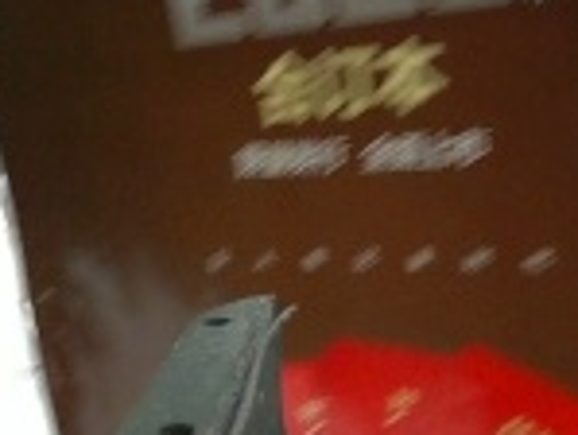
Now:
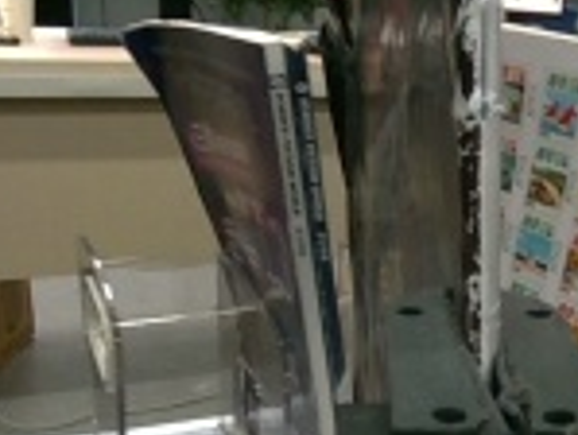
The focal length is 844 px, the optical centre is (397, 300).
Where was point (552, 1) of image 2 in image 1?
out of view
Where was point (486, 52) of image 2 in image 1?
moved
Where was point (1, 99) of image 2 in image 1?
out of view
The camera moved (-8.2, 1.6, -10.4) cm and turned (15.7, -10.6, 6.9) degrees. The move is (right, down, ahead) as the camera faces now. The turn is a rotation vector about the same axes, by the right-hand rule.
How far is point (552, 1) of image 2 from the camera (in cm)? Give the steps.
In image 1: out of view, so can't triangulate
Depth by eye ≈ 206.2 cm
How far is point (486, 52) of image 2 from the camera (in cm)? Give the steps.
In image 1: it moved, so can't triangulate
Depth by eye ≈ 8.9 cm
